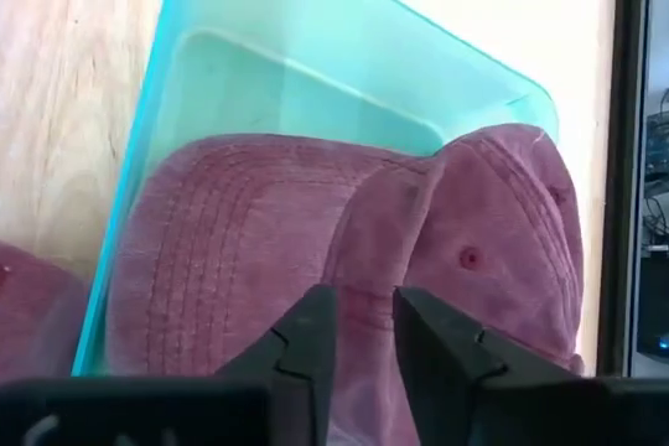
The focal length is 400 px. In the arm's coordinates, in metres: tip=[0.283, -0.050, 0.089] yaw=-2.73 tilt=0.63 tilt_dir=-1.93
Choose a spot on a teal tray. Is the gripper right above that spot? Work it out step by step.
Teal tray: pixel (343, 69)
Where the gripper would land: (258, 277)
Gap right in the picture ≈ 0.046 m
Gap up in the picture ≈ 0.112 m
Picture right, in the arm's axes = (cos(yaw), sin(yaw)) = (cos(-2.73), sin(-2.73)) = (-0.916, -0.400)
Picture up, in the arm's axes = (-sin(yaw), cos(yaw)) = (0.400, -0.916)
Move = gap right × picture right + gap up × picture up = 0.046 × (-0.916, -0.400) + 0.112 × (0.400, -0.916) = (0.003, -0.121) m
Target = tip + move = (0.283, -0.050) + (0.003, -0.121) = (0.286, -0.171) m
Distance to move = √(0.003² + (-0.121)²) = 0.121 m
Lined up (within 0.02 m)? 0.121 ≥ 0.02, so no
